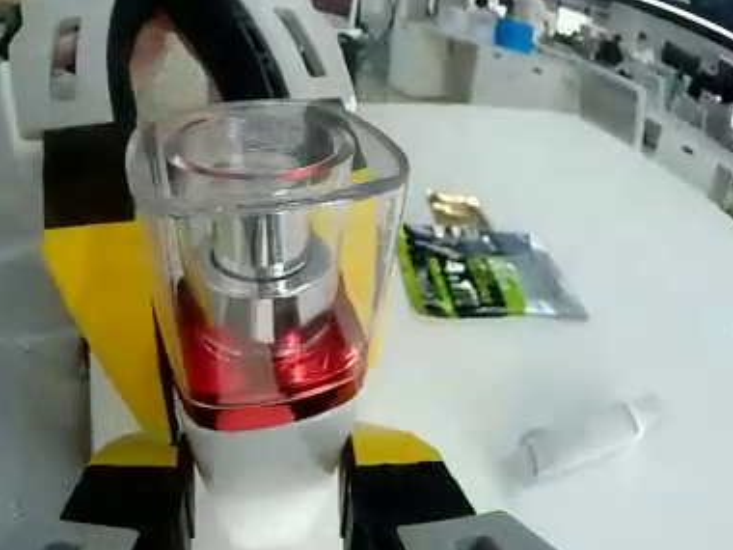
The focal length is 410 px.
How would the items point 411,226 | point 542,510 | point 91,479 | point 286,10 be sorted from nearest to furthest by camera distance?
point 91,479
point 286,10
point 542,510
point 411,226

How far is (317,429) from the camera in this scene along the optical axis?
8.0 cm

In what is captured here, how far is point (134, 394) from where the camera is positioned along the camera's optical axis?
0.248 feet

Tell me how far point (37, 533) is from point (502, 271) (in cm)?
34.3

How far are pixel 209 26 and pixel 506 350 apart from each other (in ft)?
0.835

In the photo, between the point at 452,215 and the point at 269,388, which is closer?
the point at 269,388

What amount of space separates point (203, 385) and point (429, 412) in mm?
180

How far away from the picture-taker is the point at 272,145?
0.065 m

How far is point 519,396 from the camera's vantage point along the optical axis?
0.783ft

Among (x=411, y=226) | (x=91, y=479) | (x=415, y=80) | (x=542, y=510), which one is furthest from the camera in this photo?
(x=415, y=80)

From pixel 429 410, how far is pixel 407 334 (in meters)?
0.058

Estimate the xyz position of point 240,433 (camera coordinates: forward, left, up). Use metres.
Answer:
(0.072, 0.023, -0.031)

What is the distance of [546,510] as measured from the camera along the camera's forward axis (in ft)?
0.586

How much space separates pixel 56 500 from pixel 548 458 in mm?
246

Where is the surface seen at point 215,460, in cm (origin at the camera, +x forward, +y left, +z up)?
(7.8, 3.1, -4.1)

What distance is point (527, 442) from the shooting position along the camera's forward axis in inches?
7.56

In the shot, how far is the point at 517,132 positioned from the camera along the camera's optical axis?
72.4 cm

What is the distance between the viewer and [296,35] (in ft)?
0.328

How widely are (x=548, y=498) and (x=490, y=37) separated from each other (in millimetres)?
3333

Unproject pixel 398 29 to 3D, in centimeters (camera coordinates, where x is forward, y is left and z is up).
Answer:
(333.0, -41.0, 224.4)

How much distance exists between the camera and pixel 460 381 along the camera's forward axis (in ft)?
0.795

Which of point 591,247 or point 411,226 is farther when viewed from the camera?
point 591,247

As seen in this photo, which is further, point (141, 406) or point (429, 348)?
point (429, 348)
